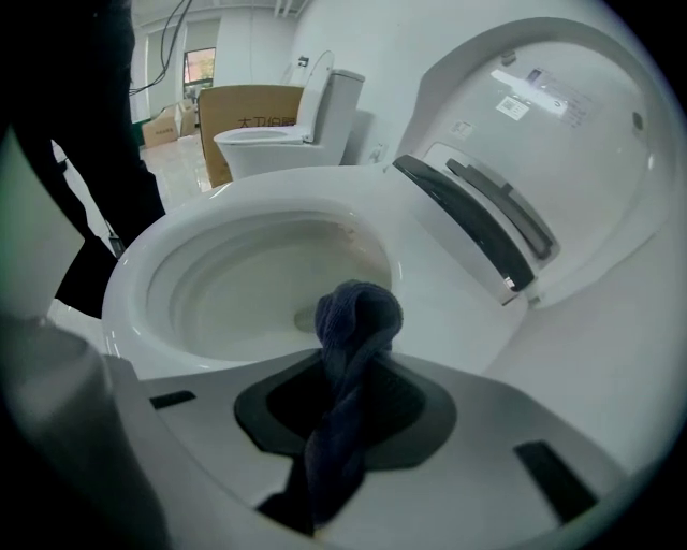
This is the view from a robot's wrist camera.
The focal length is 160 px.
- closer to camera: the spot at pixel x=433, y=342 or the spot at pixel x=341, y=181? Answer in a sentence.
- The spot at pixel x=433, y=342 is the nearer one.
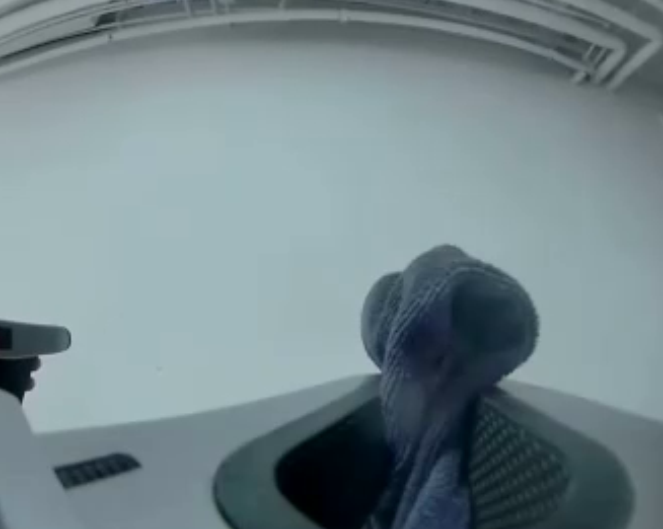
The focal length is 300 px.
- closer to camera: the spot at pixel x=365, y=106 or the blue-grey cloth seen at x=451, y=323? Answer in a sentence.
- The blue-grey cloth seen at x=451, y=323 is the nearer one.
